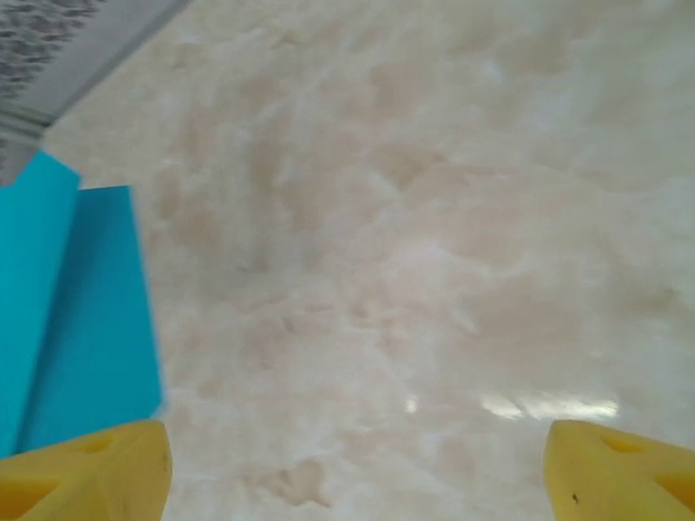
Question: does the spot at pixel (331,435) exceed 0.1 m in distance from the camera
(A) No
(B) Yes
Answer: B

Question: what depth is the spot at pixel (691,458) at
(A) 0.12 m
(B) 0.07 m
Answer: B

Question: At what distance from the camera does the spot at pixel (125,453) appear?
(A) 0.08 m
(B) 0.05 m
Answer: A

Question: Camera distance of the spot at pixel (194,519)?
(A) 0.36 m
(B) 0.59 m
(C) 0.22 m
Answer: A

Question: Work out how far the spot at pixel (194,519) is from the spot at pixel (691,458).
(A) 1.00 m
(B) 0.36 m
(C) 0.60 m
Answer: B

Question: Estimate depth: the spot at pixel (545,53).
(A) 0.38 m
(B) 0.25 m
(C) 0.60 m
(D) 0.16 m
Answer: B

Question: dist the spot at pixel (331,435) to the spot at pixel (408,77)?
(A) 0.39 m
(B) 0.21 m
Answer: B

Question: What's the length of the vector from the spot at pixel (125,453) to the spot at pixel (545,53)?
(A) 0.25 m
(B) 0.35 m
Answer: A

